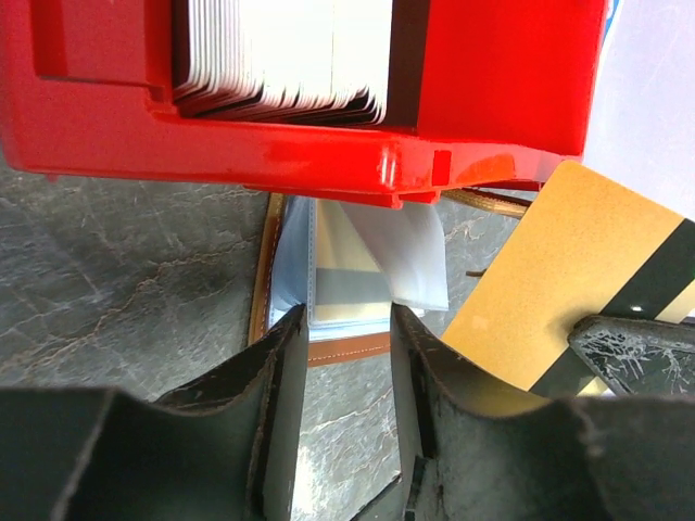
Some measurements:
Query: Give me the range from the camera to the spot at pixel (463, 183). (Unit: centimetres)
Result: About 9.1 centimetres from the camera.
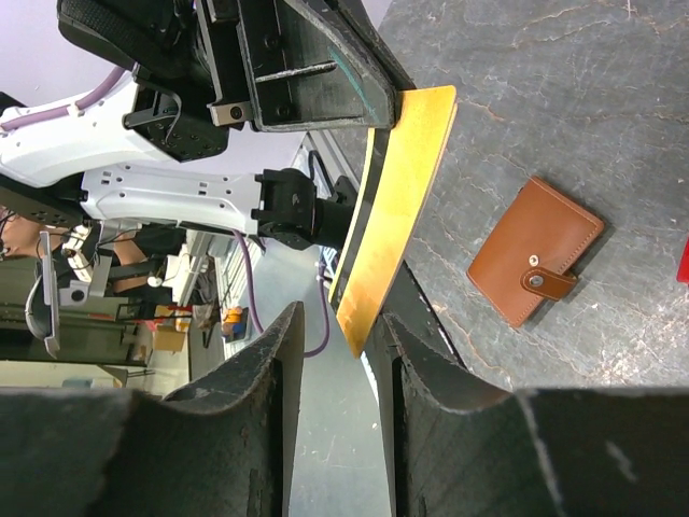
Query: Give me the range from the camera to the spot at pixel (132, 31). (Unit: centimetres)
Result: About 24.5 centimetres from the camera.
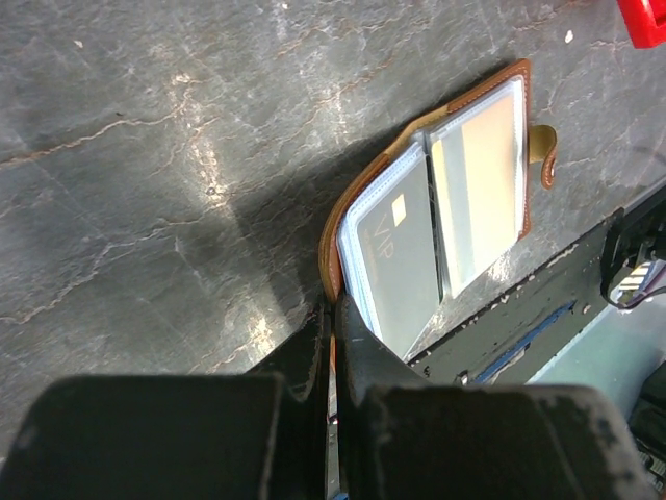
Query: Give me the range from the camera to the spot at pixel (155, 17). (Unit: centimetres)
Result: About 10.5 centimetres from the camera.
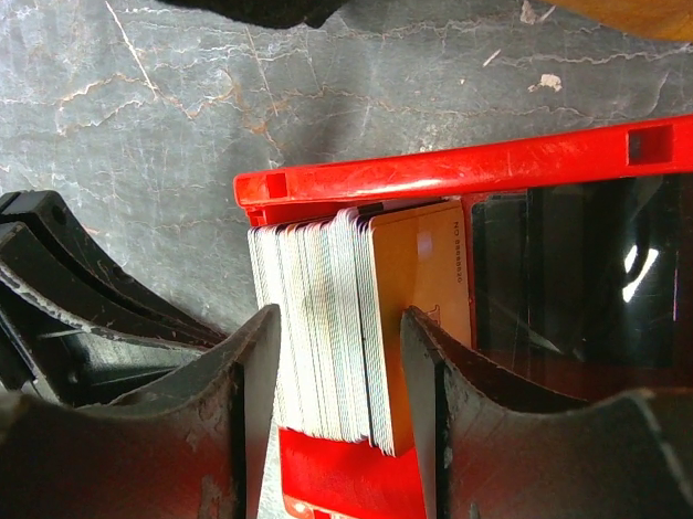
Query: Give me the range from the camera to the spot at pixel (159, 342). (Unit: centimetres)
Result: About 17.1 centimetres from the camera.
